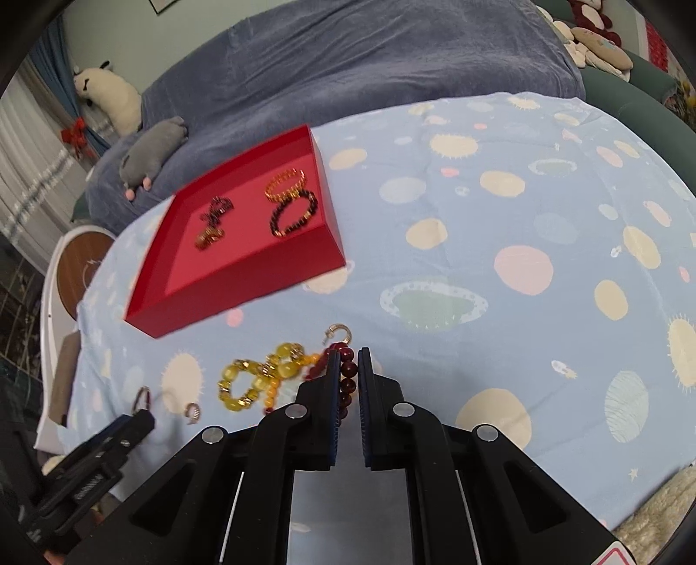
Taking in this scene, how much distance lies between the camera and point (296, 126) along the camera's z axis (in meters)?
0.746

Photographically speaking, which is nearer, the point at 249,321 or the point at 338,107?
the point at 249,321

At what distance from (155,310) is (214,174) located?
0.240 m

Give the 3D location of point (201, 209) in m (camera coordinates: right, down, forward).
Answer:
(-0.241, -0.135, 0.377)

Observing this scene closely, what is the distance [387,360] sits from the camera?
16.7 centimetres

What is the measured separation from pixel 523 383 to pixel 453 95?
0.895 metres

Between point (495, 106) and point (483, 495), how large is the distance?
0.497m

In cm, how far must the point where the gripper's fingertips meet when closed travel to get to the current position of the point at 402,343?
5.3

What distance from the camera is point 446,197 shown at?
0.230 meters

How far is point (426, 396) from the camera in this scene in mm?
148

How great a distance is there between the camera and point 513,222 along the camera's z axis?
193mm

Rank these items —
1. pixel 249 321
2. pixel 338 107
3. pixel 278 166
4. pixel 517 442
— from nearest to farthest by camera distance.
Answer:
pixel 517 442 → pixel 249 321 → pixel 278 166 → pixel 338 107

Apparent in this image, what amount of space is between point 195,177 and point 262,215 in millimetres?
798

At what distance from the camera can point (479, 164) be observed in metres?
0.246

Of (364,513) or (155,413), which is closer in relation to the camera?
(364,513)

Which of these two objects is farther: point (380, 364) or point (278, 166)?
point (278, 166)

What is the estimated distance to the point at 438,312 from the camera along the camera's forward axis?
17.4 centimetres

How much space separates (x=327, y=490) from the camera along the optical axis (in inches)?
5.17

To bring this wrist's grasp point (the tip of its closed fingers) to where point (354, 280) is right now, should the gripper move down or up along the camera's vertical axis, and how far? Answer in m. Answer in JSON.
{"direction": "up", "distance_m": 0.046}

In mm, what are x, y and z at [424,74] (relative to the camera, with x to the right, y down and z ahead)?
(245, -715, 645)

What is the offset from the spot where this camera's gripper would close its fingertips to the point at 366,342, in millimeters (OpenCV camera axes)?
(11, -3, 50)

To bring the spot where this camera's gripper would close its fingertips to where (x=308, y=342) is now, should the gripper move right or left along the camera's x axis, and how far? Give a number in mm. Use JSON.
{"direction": "left", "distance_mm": 31}

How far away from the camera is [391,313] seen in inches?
7.27

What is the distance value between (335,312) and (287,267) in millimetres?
52

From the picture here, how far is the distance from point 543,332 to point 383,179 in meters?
0.217

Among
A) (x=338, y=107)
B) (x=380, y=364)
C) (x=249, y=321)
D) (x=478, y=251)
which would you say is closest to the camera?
(x=380, y=364)

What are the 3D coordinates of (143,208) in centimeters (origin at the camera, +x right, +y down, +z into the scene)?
(-90.4, -36.8, 88.9)
